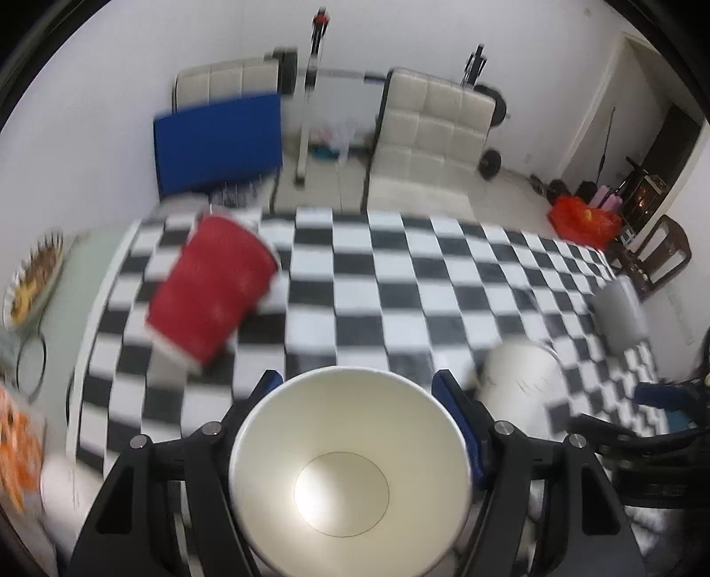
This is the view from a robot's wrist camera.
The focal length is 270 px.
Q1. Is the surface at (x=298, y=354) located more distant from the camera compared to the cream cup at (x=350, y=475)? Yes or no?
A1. Yes

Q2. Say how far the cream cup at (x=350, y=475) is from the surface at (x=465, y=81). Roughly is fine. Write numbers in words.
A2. Two thousand forty-nine millimetres

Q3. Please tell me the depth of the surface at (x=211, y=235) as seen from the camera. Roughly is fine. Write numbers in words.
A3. Two hundred twenty-four millimetres

